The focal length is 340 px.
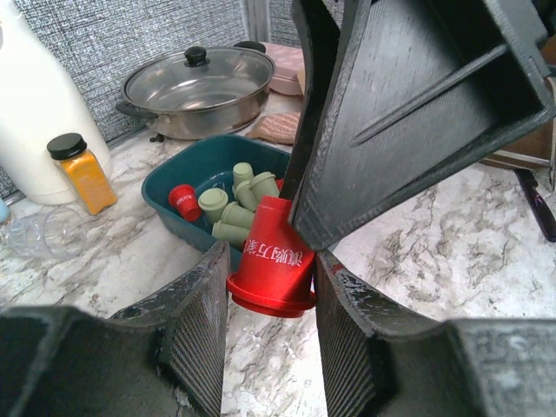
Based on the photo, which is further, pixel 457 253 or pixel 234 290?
pixel 457 253

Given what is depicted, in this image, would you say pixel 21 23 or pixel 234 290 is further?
pixel 21 23

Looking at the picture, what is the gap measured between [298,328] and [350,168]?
10.50 inches

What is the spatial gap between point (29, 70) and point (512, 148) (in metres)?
0.63

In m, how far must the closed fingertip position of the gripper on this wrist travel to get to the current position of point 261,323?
0.22

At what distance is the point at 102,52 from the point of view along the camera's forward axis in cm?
59.4

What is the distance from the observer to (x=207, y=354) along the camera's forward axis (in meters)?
0.09

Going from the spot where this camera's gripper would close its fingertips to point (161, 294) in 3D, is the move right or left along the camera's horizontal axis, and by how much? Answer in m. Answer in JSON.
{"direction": "left", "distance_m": 0.025}

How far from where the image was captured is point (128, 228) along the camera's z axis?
0.45 metres

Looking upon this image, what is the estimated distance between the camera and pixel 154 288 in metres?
0.38

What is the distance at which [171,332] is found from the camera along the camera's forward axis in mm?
64

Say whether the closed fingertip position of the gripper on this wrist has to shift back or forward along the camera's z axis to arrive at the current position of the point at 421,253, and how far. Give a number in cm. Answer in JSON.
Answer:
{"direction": "forward", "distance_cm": 24.5}

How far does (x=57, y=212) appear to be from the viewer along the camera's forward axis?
0.48 m

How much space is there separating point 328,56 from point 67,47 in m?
0.56

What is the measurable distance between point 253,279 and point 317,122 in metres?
0.09

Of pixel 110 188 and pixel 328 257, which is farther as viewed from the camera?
pixel 110 188

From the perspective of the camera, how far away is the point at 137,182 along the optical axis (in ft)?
1.72

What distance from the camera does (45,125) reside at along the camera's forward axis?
427mm

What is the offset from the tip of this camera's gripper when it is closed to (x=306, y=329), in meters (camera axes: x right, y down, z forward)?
(0.034, 0.101, 0.186)

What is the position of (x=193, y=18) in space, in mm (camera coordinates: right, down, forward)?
(-178, -403, 711)

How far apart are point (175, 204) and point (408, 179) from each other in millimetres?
381

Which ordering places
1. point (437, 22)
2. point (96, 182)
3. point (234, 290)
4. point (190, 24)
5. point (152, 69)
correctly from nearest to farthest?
1. point (437, 22)
2. point (234, 290)
3. point (96, 182)
4. point (152, 69)
5. point (190, 24)

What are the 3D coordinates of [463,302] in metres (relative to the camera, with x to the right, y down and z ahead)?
(0.191, 0.095, 0.346)

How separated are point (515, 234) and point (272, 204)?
0.40m

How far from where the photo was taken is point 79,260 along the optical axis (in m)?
0.42

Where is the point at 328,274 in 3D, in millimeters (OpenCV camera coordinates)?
(16, 20, 105)

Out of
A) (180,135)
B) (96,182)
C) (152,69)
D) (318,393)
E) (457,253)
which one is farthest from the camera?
(152,69)
